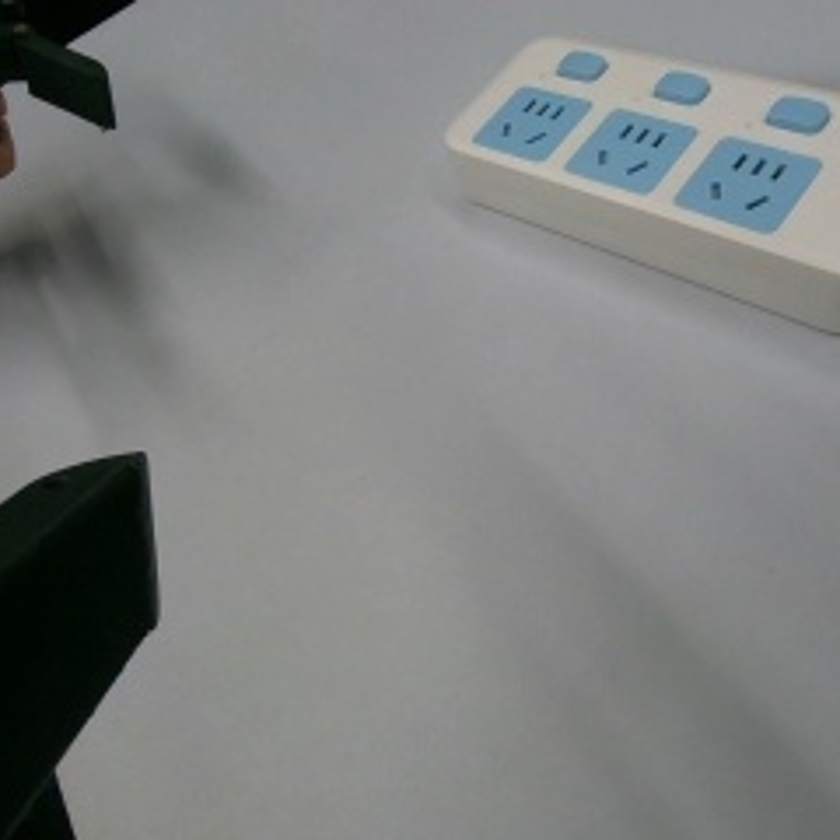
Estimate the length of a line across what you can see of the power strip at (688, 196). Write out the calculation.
Physical size ≈ 7.4 cm
Endpoints: (662, 267), (734, 73)
Apparent size = √((734 − 662)² + (267 − 73)²) = 207 px
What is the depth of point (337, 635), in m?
0.232
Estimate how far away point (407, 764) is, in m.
0.207
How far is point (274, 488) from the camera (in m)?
0.268
